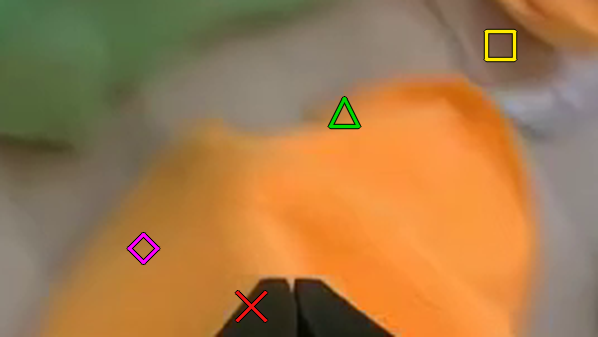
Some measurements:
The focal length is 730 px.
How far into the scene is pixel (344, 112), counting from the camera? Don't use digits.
Nine inches.
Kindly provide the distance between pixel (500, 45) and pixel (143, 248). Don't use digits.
Eight inches.
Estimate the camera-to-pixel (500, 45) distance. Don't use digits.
Twelve inches.
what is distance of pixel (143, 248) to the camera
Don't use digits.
Six inches.
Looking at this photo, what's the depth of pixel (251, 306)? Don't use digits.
Four inches.
